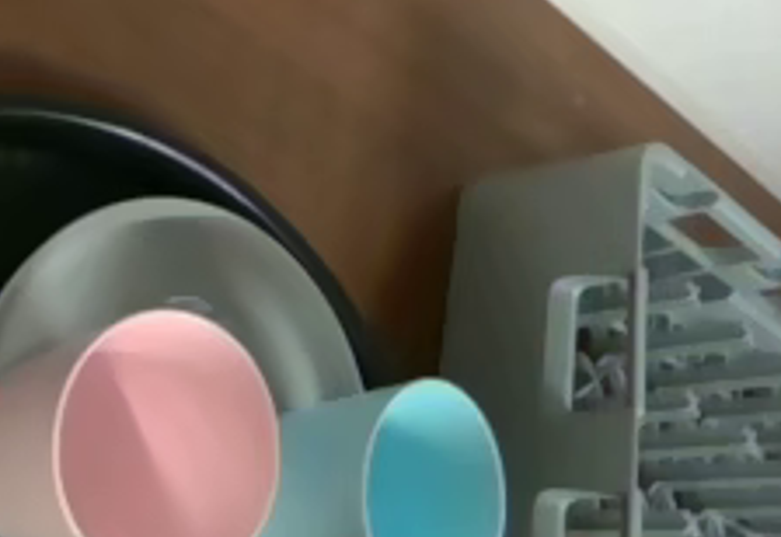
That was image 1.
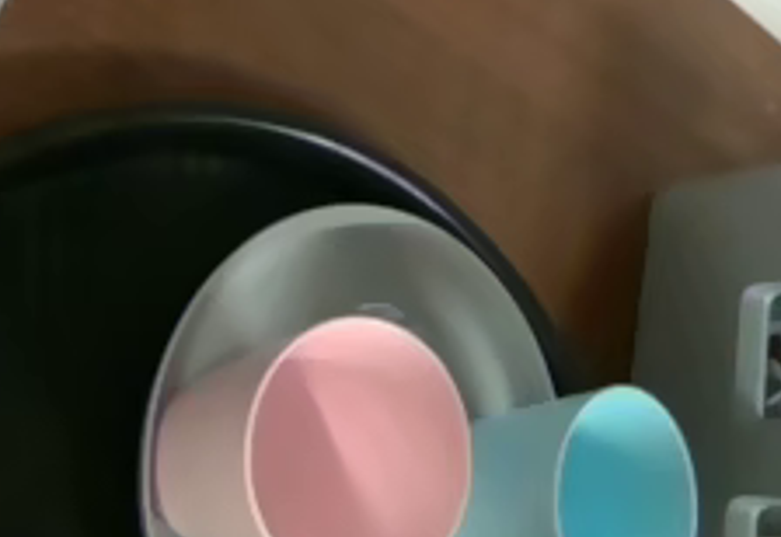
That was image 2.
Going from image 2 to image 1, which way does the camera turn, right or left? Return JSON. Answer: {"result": "right"}
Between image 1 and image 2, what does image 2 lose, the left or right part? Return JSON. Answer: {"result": "right"}
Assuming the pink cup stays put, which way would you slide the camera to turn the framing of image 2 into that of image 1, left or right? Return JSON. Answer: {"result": "right"}
